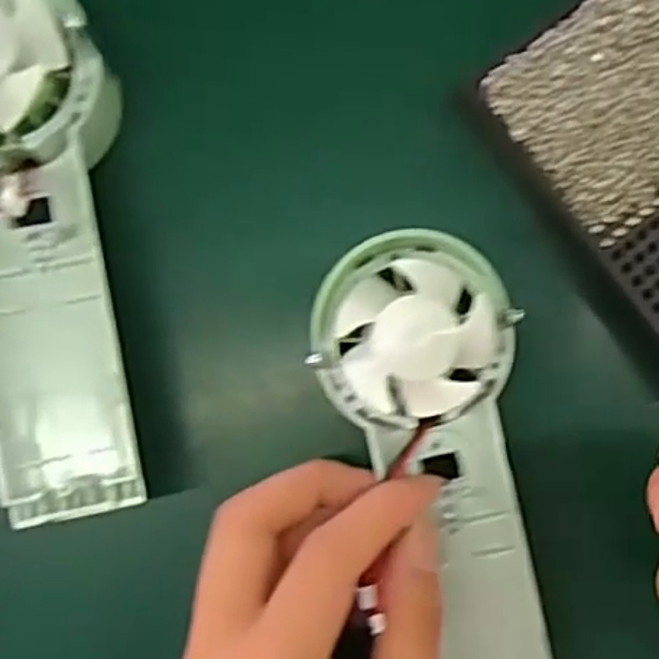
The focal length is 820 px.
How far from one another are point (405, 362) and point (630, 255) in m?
0.096

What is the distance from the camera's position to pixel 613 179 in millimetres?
278

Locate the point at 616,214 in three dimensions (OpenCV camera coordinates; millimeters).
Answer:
(101, -40, 280)

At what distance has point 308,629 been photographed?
0.759 feet

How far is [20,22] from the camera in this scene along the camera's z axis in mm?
261

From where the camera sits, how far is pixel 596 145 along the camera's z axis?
0.274 metres

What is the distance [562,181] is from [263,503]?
0.147m

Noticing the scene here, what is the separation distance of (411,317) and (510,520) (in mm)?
76

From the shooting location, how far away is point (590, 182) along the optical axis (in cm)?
27.8

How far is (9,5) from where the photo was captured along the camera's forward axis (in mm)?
260

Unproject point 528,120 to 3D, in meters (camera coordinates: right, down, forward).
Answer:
(0.068, -0.070, 0.274)

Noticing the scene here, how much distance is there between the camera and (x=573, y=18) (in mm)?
276

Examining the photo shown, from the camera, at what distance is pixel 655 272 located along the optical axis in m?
0.279

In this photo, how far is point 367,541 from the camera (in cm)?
24.3

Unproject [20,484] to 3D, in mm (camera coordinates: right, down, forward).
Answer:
(-94, 49, 268)

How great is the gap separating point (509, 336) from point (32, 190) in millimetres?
158
